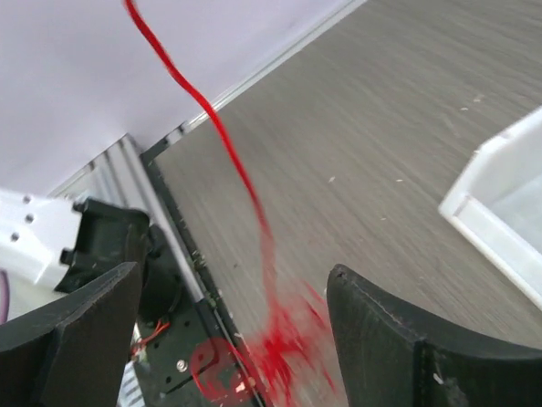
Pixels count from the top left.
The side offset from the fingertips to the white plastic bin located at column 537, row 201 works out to 0.252 meters right.
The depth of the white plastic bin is 0.325 meters.
